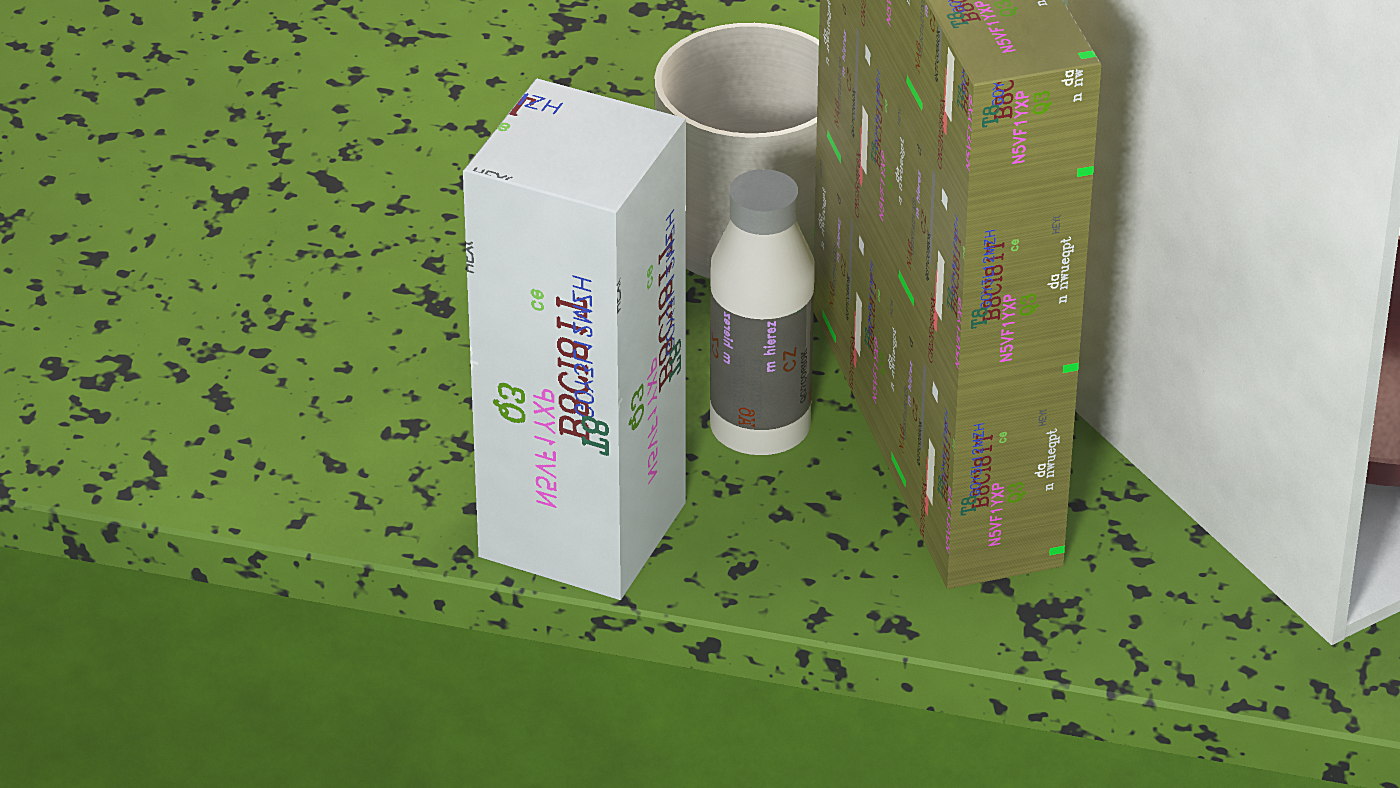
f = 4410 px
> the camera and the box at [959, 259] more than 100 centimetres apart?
Yes
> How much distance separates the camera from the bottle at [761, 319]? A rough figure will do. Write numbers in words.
One hundred ninety-four centimetres
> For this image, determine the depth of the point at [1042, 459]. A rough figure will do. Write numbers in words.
One hundred eighty-nine centimetres
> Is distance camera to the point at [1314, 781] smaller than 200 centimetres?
No
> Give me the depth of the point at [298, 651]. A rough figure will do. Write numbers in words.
Two hundred ninety-seven centimetres
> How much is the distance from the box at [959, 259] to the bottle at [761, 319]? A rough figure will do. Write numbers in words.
Fifteen centimetres
